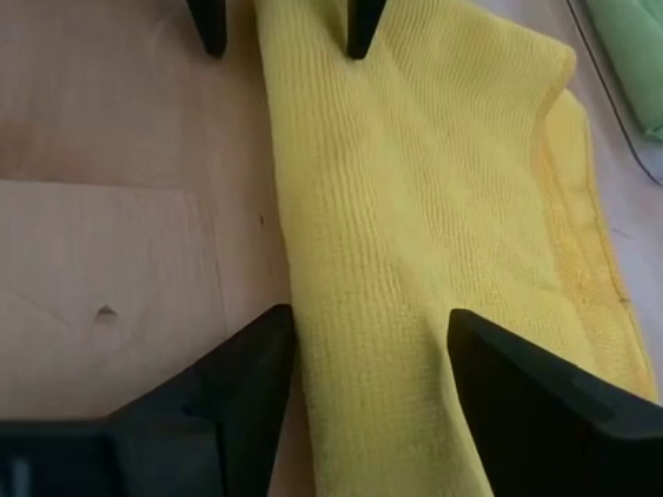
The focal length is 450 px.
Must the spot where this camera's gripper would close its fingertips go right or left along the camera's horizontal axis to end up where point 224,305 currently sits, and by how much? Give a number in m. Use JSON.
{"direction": "left", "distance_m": 0.034}

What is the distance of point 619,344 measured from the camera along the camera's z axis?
0.18 metres

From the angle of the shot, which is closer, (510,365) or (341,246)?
(510,365)

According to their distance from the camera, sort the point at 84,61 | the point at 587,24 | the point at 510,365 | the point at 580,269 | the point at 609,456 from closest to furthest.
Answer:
1. the point at 609,456
2. the point at 510,365
3. the point at 84,61
4. the point at 580,269
5. the point at 587,24

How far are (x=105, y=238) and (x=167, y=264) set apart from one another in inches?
0.52

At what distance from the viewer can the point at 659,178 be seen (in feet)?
0.93

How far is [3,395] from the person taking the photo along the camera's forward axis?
73 mm

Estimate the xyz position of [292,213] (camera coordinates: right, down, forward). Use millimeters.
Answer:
(-10, -9, 111)

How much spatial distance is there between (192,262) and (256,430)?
4.3 centimetres

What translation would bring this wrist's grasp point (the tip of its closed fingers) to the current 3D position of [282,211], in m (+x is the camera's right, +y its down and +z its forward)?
(-0.023, -0.028, 0.004)

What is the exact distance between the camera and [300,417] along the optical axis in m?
0.10

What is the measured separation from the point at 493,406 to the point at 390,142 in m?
0.09

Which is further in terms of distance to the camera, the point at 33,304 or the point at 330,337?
the point at 330,337

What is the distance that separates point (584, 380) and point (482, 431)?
2.5cm

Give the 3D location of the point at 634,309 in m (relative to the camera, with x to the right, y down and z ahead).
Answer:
(0.144, 0.029, 0.211)

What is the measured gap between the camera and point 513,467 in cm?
7.5

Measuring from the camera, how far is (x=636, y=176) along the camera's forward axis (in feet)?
0.86

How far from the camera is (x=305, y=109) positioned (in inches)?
4.74

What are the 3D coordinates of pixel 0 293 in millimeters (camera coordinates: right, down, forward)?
(-57, 8, 77)

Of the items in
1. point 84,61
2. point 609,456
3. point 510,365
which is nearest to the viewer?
point 609,456

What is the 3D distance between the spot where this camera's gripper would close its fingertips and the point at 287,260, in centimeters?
2.6

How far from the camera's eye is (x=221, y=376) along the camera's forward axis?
6.7cm

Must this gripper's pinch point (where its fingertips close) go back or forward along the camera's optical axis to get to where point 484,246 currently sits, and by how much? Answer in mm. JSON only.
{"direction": "forward", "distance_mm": 44}

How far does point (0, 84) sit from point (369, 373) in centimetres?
9.7

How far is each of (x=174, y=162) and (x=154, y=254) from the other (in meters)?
0.02

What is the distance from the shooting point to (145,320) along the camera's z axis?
3.51 inches

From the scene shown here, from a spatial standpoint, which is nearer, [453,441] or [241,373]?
[241,373]
